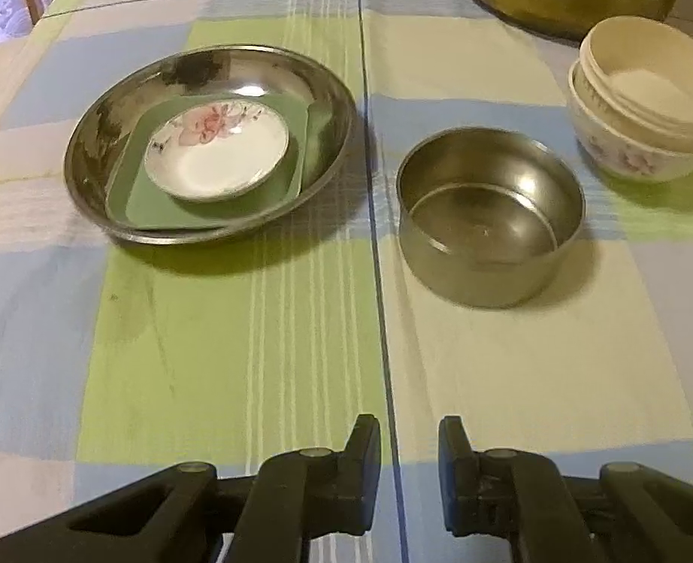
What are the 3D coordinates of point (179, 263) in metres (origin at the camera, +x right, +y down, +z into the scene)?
(-0.109, -0.012, 0.354)

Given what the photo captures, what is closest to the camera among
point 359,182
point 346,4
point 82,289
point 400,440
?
point 400,440

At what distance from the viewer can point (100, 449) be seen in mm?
283

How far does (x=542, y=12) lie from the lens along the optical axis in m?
0.48

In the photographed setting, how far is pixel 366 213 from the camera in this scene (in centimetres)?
37.6

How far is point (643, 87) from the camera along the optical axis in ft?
1.26

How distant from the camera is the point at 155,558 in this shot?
0.07m

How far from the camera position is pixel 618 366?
0.30 m

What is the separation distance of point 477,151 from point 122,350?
0.858 ft

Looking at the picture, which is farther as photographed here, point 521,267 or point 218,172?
point 218,172

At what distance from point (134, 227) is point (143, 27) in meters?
0.31

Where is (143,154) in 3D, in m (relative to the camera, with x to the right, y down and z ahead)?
(-0.159, -0.097, 0.407)

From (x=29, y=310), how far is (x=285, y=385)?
0.19 m

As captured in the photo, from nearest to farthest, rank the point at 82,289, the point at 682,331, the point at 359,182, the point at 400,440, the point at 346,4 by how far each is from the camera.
the point at 400,440 → the point at 682,331 → the point at 82,289 → the point at 359,182 → the point at 346,4

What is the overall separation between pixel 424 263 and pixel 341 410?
97mm

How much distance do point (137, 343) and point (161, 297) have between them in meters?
0.03

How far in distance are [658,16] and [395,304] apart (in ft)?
1.41

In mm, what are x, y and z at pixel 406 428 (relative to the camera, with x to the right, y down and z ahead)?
(31, 78, 289)

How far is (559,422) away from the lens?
285 millimetres

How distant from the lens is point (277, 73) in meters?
0.43

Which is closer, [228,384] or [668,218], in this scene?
[228,384]

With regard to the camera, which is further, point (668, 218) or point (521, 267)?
point (668, 218)

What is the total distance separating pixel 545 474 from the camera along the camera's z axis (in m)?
0.09
